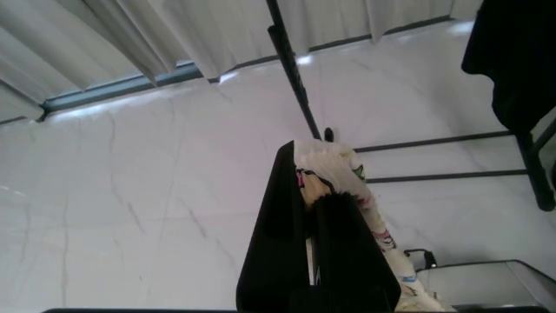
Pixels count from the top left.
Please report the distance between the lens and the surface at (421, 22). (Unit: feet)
4.7 feet
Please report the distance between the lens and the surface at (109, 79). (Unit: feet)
6.0 feet
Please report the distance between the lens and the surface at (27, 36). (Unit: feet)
5.1 feet
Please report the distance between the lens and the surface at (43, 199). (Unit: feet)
5.5 feet
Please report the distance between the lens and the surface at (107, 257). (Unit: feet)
4.4 feet
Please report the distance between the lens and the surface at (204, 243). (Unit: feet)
4.1 feet
